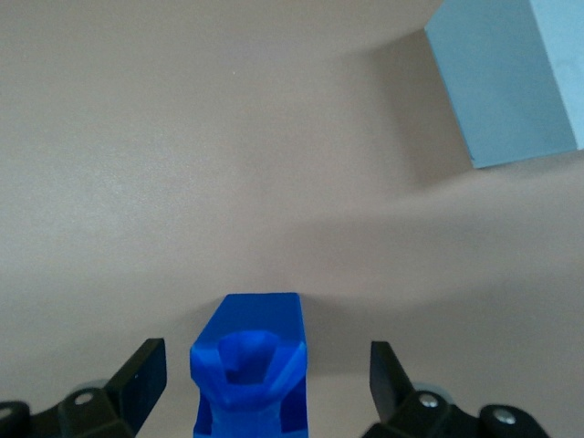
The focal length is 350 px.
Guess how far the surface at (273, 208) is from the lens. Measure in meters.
0.211
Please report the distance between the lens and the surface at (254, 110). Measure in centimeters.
20.9
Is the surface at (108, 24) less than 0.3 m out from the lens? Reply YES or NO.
YES
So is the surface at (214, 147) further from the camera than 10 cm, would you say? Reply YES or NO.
YES
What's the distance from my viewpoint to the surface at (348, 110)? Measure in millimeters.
209
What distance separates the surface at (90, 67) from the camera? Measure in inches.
8.1
